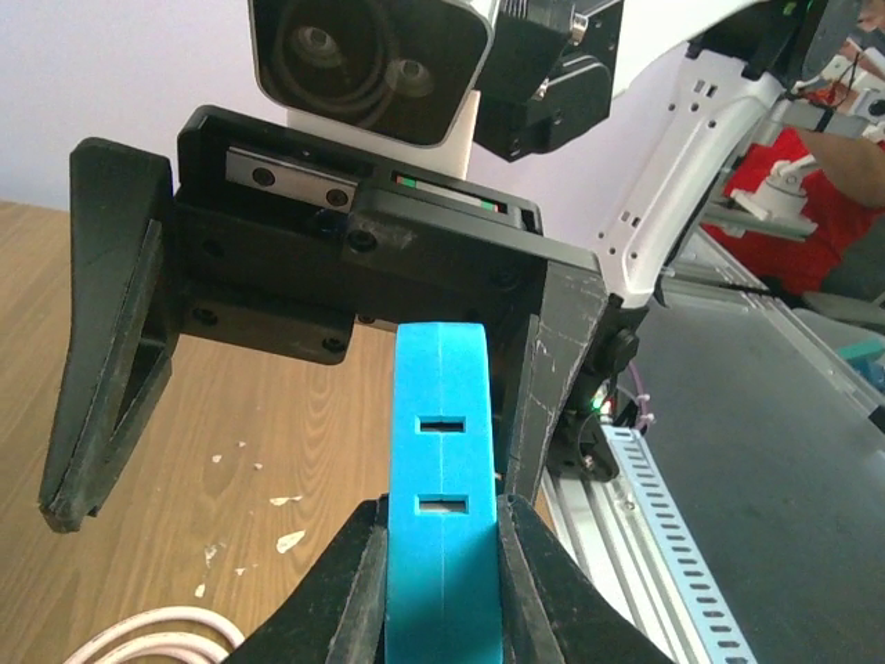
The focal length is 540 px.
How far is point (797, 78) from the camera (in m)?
0.360
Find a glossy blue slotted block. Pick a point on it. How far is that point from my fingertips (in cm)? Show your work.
Where the fingertips would meet: at (444, 532), depth ≈ 9.5 cm
Glossy blue slotted block: at (444, 595), depth ≈ 7.5 cm
Forward = object depth - fingertip depth = 7.5 - 9.5 = -2.0 cm
Right of the fingertips ≈ 0.0 cm
Down from the fingertips ≈ 0.2 cm
Distance = √(forward² + right² + down²) = √((-2.0)² + 0.0² + 0.2²) = 2.0 cm
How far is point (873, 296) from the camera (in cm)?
154.2
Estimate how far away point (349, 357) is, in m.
0.551
